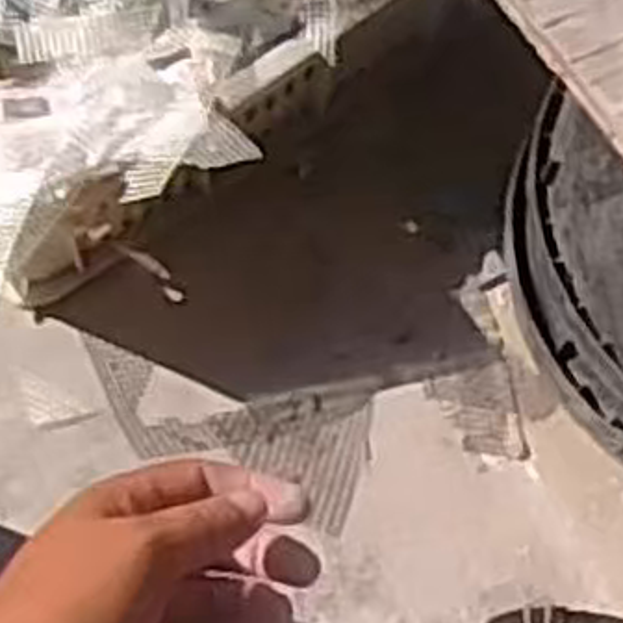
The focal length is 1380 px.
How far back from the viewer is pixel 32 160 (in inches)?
28.82

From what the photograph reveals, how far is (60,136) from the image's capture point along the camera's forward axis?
0.744 m

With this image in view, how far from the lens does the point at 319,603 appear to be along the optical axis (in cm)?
85.2

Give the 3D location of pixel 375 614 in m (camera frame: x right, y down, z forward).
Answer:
(0.039, 0.181, 0.857)

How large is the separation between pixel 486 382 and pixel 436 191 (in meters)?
0.130

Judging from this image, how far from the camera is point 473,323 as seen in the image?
90.8 centimetres

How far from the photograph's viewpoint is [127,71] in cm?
79.1

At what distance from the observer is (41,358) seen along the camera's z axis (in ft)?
2.845

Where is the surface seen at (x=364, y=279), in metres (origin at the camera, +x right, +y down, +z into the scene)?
(0.035, -0.022, 0.912)

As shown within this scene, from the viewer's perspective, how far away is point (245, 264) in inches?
35.49

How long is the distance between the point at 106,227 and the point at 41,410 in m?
0.119

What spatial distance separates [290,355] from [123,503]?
46.4 centimetres

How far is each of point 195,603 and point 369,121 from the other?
514 mm

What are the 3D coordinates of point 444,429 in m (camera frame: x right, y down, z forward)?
(0.084, 0.074, 0.889)

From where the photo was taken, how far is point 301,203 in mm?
909

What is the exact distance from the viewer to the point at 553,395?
0.899 metres

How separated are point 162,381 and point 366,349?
0.133m

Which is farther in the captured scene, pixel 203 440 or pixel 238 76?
pixel 203 440

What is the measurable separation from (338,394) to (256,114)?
185 mm
